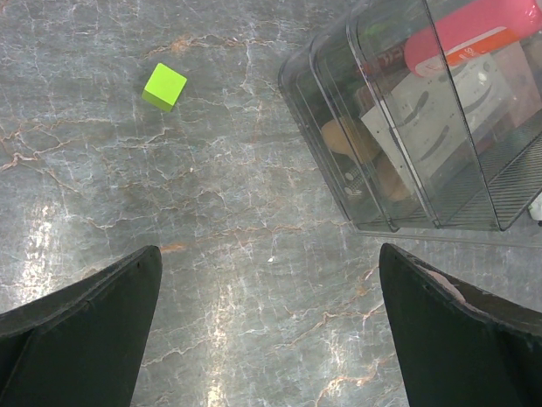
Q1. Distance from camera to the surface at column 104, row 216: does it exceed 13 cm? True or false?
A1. true

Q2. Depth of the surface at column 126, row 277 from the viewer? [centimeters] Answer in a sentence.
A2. Relative to the camera, the surface at column 126, row 277 sits at a depth of 11.3 cm.

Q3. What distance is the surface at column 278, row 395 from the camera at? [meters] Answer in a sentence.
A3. Measured from the camera, the surface at column 278, row 395 is 0.342 m away.

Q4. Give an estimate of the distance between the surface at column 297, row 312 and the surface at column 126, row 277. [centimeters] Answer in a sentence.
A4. The vector from the surface at column 297, row 312 to the surface at column 126, row 277 has a length of 26.2 cm.

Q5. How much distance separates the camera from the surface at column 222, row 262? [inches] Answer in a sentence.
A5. Relative to the camera, the surface at column 222, row 262 sits at a depth of 12.8 in.

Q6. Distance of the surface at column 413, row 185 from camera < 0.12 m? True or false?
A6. false

